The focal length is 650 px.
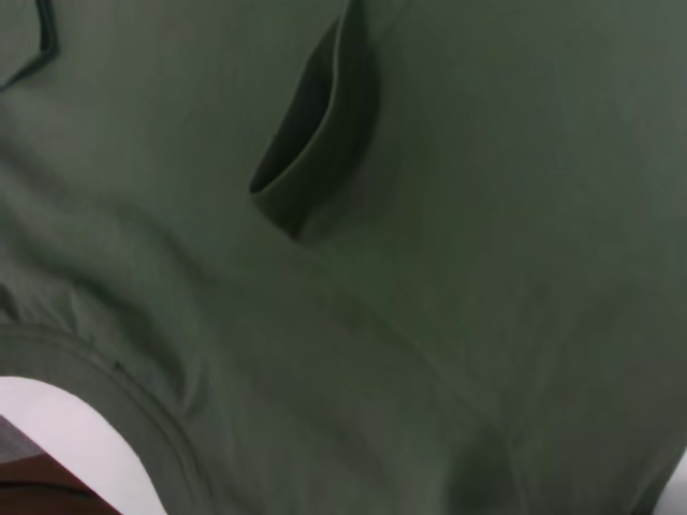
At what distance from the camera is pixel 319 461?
0.852ft

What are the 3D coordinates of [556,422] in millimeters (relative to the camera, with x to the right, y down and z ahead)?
(64, 51, 204)

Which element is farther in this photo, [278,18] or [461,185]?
[278,18]

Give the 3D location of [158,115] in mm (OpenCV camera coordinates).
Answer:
(-88, -67, 303)

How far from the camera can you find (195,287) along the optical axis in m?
0.291

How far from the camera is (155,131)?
0.304 meters

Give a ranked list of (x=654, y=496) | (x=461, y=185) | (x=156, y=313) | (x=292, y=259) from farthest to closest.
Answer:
(x=156, y=313), (x=292, y=259), (x=461, y=185), (x=654, y=496)

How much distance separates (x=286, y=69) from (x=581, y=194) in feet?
0.418

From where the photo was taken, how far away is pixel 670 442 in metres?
0.187

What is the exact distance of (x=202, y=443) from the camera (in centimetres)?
29.4

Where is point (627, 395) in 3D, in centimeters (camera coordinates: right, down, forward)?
(8.1, 4.0, 19.1)

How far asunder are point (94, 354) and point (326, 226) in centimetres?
15.5

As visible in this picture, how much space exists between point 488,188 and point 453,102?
32mm

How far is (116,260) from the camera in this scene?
31.9 centimetres

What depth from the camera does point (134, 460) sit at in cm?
31.7

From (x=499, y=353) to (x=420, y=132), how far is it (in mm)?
80

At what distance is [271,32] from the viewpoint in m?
0.264

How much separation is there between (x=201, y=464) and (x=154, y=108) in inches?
6.48

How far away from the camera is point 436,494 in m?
0.232

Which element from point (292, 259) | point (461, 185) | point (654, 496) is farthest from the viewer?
point (292, 259)

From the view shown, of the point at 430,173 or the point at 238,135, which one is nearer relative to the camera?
the point at 430,173

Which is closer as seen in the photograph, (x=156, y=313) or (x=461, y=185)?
(x=461, y=185)

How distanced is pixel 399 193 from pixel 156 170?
13.1 cm
